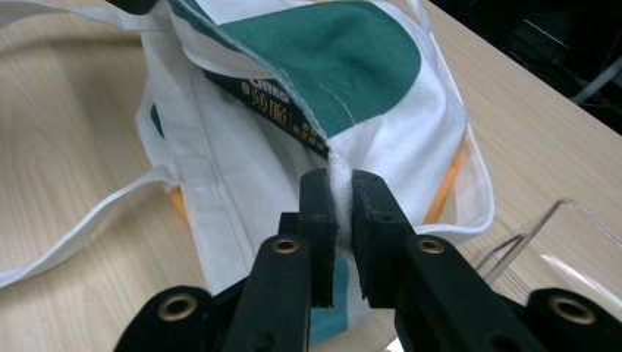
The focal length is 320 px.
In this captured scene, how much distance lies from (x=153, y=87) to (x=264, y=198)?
5.26 inches

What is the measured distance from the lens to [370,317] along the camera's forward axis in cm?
20.5

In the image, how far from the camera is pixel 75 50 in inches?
11.35

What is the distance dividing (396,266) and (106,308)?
180mm

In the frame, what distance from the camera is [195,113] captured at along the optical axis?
251mm

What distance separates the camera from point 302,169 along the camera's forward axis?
0.250m

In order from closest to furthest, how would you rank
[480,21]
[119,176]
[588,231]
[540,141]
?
[119,176], [588,231], [540,141], [480,21]

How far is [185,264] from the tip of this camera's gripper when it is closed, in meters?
0.135

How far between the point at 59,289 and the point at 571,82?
2.165 metres

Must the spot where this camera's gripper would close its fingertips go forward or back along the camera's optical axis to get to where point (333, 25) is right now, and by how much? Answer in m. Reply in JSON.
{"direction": "forward", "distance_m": 0.078}

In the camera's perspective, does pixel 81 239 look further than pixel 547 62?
No

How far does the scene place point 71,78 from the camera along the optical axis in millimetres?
270

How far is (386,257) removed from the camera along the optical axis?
0.079 metres

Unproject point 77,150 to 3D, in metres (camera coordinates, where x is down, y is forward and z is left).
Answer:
(-0.020, 0.233, 0.172)

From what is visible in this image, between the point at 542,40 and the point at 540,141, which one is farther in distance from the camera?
the point at 542,40

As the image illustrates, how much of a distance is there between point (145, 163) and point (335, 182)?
7.39 inches

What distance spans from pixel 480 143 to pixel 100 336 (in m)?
0.348

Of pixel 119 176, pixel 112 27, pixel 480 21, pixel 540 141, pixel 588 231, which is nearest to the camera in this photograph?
pixel 119 176

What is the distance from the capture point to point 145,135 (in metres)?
0.235

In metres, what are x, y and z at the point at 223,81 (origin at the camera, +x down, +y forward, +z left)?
(-0.083, 0.275, 0.074)

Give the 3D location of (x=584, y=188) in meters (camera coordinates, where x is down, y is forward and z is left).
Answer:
(0.012, 0.315, -0.274)

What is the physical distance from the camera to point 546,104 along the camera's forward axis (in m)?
0.387

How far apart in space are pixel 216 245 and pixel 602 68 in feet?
6.978

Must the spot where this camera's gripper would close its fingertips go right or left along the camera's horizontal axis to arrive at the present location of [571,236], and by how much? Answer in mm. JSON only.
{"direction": "right", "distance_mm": 220}

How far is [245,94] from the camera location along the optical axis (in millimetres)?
268

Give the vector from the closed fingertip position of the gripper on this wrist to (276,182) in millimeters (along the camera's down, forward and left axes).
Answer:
(-4, 113, 32)

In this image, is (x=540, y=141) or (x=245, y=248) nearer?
(x=245, y=248)
